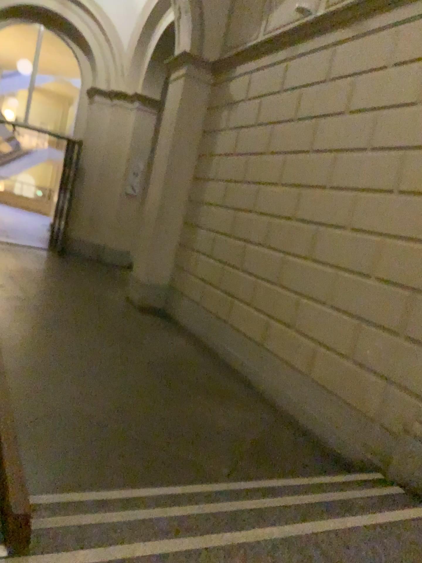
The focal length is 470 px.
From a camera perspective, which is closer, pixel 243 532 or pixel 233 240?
pixel 243 532

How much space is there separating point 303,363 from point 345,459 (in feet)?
2.57

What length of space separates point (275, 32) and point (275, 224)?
1902mm

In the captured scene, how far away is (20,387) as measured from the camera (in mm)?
3059

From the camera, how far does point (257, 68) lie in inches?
186

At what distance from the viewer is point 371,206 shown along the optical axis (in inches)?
123

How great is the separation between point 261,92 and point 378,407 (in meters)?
3.14

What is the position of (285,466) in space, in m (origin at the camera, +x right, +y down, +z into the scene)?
(0.45, 1.13, 2.80)

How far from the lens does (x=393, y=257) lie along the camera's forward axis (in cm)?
290

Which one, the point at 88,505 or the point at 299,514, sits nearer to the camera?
the point at 88,505

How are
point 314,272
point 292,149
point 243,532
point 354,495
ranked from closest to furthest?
point 243,532 < point 354,495 < point 314,272 < point 292,149

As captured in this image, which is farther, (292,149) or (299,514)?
(292,149)

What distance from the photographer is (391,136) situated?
3.04 m

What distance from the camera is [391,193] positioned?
2.99 meters

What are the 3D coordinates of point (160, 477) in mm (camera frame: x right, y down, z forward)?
(-249, 1009, 2363)

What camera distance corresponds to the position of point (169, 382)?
3760 mm

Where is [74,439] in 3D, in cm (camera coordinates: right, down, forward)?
(-74, 90, 258)

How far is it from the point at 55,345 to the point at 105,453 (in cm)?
171

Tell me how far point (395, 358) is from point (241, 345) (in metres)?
1.72

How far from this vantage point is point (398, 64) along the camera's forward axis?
121 inches

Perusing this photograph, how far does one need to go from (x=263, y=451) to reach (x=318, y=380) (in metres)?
0.69

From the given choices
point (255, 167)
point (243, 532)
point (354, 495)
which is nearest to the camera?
point (243, 532)

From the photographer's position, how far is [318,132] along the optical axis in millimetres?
3729
